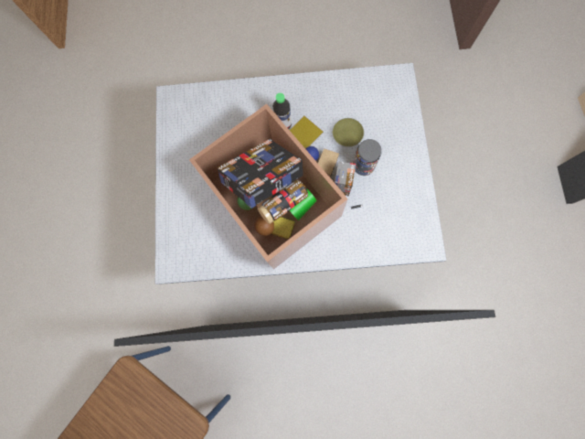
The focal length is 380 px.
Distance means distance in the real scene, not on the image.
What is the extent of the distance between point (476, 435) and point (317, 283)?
1.005 m

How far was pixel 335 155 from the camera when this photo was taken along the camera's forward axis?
135.9 centimetres

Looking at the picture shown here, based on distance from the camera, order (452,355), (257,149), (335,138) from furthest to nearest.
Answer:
(452,355) → (335,138) → (257,149)

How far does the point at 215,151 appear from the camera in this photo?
122.2 centimetres

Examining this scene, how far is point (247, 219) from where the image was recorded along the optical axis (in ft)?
4.454

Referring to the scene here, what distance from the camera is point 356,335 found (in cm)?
189.9

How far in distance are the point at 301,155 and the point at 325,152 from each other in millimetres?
172

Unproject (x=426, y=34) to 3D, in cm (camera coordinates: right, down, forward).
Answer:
(78.9, -109.0, 226.8)

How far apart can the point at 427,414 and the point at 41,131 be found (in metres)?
2.558

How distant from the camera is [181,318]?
1952 millimetres

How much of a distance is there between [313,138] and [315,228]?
398 millimetres

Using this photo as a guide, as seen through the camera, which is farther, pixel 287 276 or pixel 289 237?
pixel 287 276

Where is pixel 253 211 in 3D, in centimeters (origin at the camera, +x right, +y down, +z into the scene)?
(-13.8, -2.7, 136.3)

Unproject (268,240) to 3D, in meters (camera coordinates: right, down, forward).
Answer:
(-0.084, 0.075, 1.337)

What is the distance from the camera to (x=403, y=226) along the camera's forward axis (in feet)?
4.371

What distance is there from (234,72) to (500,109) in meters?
1.523

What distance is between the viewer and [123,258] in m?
2.035

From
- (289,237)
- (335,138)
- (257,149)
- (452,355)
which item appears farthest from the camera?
(452,355)

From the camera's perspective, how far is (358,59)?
2247 millimetres

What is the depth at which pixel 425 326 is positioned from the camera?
6.221ft

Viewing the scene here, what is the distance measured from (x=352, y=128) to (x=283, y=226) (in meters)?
0.450

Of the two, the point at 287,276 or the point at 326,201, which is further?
the point at 287,276
